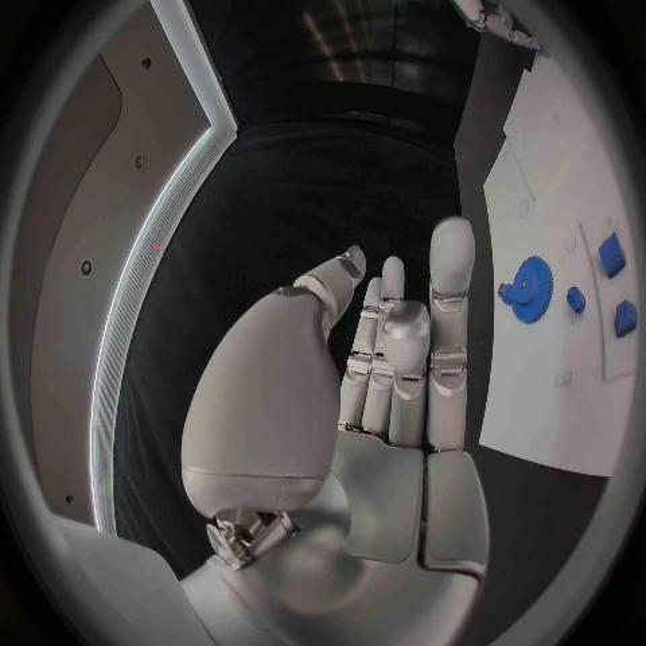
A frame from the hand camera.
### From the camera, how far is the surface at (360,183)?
65.9 cm

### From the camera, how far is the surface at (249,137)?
109.4 cm

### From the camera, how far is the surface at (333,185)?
69.4 cm

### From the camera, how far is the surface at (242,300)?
66.6 cm

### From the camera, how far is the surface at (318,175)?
73.5 cm

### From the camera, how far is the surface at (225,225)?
83.2 cm

